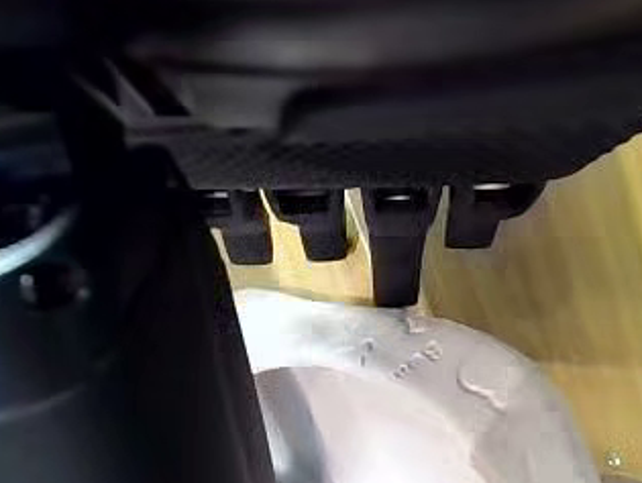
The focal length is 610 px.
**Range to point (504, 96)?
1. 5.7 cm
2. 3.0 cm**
1

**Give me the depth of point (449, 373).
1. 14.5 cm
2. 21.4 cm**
1

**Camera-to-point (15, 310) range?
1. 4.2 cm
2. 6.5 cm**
1

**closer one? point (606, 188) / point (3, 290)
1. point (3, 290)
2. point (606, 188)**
1

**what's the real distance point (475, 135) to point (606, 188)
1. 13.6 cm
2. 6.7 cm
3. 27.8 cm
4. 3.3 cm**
3

